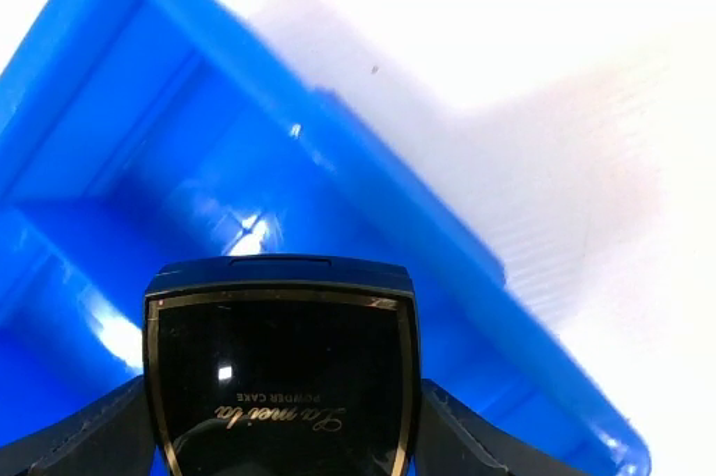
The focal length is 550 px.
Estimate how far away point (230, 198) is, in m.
0.22
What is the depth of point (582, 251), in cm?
20.8
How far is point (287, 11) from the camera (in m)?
0.20
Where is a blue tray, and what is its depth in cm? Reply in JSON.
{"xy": [142, 138], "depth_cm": 21.2}
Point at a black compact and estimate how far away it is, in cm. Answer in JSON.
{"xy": [282, 358], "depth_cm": 12.6}
